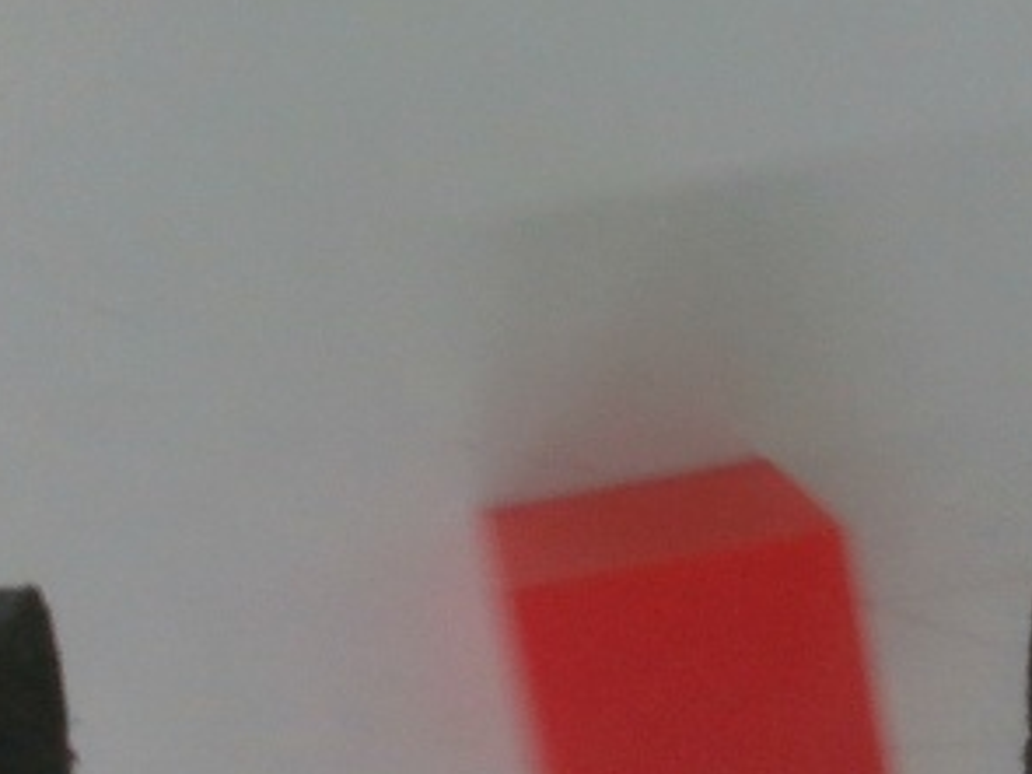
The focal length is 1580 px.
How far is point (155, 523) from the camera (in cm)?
25.3
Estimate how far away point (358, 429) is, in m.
0.25
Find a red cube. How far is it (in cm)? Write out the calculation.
Position in the image: (697, 677)
Edge pixels: (529, 717), (869, 653)
Span in pixels = sqrt((869 - 529)^2 + (717 - 653)^2) = 346 px
Actual span ≈ 4.4 cm
Distance = focal length * actual span / span in pixels = 1580 * 4.4 / 346 = 20.1 cm
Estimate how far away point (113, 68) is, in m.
0.25
